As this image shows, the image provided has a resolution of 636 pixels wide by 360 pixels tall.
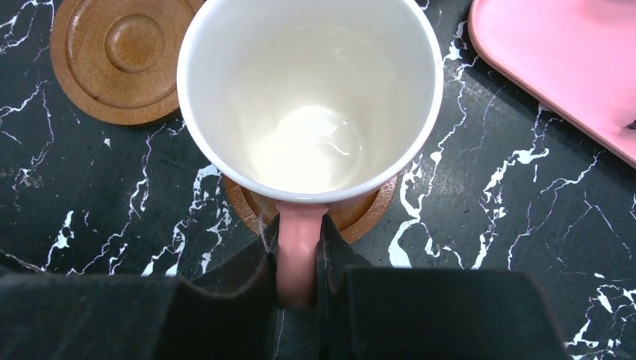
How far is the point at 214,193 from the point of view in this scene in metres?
0.21

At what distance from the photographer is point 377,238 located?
0.684 feet

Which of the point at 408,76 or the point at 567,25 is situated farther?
the point at 567,25

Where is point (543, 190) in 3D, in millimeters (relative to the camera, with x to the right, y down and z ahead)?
(143, 5, 205)

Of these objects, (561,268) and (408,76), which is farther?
(561,268)

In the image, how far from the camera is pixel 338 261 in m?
0.09

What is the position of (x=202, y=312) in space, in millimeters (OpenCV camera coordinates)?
(-15, 17, 43)

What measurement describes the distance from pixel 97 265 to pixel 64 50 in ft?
0.47

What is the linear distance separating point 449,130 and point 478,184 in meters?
0.04

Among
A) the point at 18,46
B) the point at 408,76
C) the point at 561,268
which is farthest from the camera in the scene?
the point at 18,46

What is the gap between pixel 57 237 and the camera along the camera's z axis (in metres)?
0.22

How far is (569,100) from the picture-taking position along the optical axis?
0.20 meters

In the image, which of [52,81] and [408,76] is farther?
[52,81]

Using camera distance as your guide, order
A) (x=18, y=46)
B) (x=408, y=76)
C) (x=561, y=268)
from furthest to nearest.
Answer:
(x=18, y=46) → (x=561, y=268) → (x=408, y=76)

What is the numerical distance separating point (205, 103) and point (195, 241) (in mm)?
131

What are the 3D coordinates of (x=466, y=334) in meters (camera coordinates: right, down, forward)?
(0.015, 0.016, 0.033)

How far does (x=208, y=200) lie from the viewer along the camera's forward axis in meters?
0.21

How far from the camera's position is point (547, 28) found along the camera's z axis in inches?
8.10

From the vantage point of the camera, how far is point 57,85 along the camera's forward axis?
22.2 centimetres

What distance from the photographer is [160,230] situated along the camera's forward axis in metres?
0.21

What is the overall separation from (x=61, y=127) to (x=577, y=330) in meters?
0.36

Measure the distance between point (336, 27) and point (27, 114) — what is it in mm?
230
